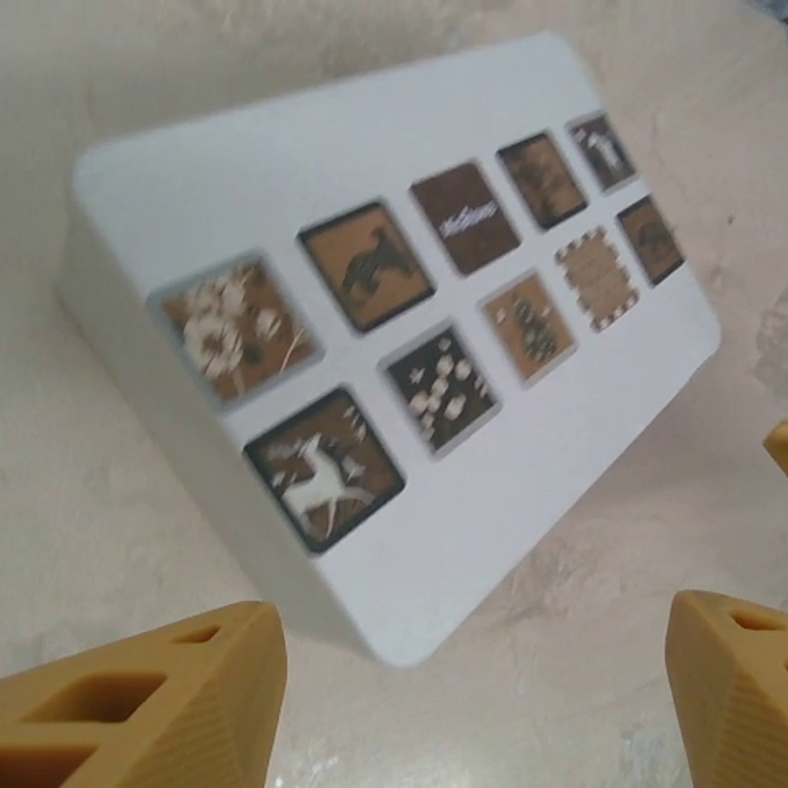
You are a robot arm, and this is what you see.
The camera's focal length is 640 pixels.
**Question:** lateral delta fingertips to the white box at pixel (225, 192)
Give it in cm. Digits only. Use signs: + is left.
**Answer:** 7.5

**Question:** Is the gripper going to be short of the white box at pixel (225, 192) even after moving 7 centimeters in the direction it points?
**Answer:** Yes.

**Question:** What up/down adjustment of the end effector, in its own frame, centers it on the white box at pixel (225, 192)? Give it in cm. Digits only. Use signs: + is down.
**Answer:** -4.1

